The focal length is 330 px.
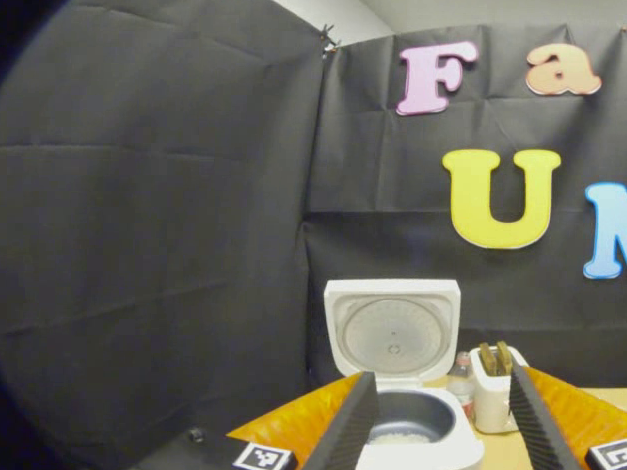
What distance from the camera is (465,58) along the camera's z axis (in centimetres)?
91.2

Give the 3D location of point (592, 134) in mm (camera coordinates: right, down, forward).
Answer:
(783, -363, 629)

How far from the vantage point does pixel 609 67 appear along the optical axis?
0.56m

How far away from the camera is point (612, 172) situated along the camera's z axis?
59.4 cm

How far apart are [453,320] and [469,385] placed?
0.736ft

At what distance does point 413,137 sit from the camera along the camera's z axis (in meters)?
1.03

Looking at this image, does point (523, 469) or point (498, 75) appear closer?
point (523, 469)

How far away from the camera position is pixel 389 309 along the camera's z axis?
1.904 feet

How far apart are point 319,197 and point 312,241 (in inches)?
7.64

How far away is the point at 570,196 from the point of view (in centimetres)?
68.5

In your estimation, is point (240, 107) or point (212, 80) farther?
point (240, 107)

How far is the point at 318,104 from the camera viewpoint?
1320 mm

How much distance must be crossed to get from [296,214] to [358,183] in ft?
0.90

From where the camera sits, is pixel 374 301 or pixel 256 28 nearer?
pixel 374 301

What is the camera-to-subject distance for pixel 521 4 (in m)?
1.61

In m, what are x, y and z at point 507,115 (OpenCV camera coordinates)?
(0.582, -0.452, 0.815)

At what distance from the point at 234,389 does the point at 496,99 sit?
54.27 inches
